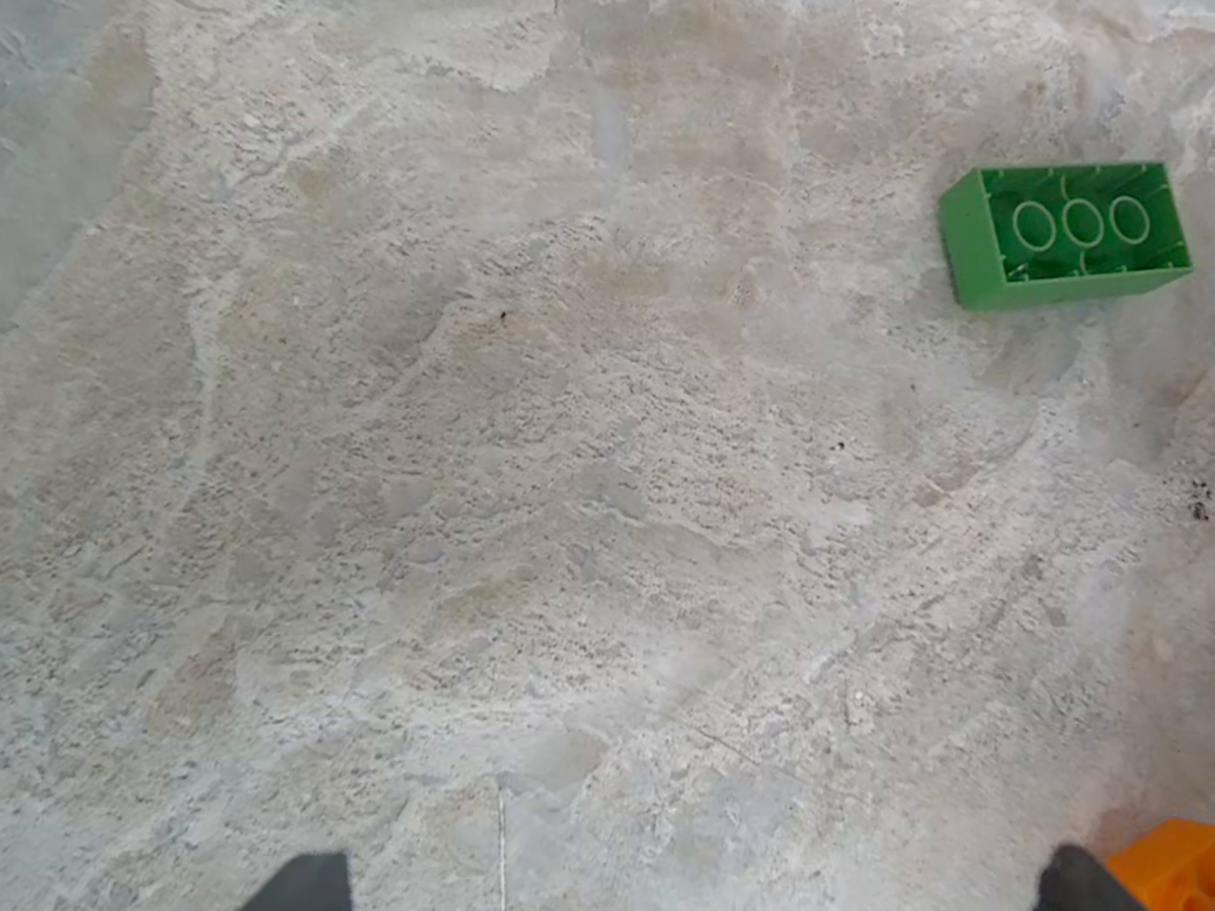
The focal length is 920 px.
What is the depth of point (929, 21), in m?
0.273
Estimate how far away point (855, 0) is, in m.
0.267
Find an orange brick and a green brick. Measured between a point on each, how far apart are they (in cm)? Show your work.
Orange brick: at (1190, 875), depth ≈ 21.5 cm
Green brick: at (1053, 233), depth ≈ 24.1 cm
Difference across the image ≈ 14.5 cm
Depth difference = 24.1 - 21.5 = 2.6 cm
Distance = √(difference across the image² + depth difference²) = √(14.5² + 2.6²) = 14.7 cm
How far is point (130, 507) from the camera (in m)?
0.184
